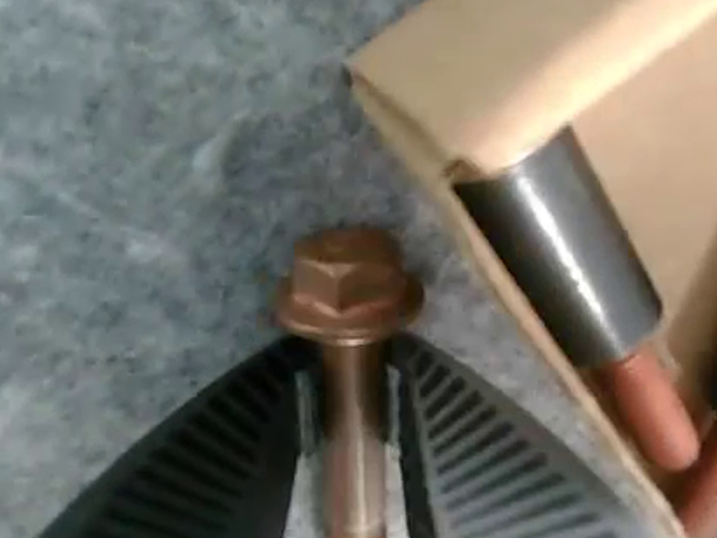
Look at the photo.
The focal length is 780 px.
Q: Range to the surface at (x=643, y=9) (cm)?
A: Depth: 7.4 cm.
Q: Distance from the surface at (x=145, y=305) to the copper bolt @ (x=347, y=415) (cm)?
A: I get 3.2 cm.
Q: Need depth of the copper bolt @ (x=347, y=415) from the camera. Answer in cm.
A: That's 11.4 cm.
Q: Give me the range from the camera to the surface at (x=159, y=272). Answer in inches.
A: It's 4.3 in away.
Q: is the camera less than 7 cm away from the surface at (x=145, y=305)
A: no
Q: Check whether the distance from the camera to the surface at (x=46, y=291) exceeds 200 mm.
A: no
